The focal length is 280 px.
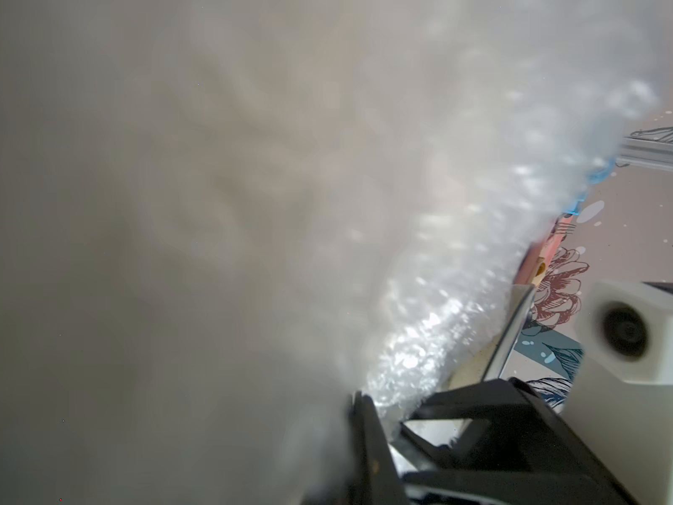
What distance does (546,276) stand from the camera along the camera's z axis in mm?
693

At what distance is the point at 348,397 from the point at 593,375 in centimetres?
12.1

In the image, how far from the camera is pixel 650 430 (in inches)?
3.92

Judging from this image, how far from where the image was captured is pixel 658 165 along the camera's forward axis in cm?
59.3

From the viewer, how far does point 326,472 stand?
64mm

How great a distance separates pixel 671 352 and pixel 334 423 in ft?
0.370

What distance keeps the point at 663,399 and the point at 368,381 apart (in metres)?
0.105

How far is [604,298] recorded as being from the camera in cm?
11.0

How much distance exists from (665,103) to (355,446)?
0.812 m

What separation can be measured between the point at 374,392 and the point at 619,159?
89.1 centimetres

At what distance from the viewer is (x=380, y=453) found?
68mm

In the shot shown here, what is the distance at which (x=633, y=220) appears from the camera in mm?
606

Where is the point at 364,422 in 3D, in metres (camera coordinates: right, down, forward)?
(0.008, 0.044, 0.079)

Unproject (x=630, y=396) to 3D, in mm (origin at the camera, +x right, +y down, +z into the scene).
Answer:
(117, 54, 107)

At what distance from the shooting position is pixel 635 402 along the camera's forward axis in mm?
105

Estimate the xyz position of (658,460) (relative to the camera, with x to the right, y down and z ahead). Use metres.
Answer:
(0.117, 0.071, 0.097)

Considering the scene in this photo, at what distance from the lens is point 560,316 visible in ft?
2.179
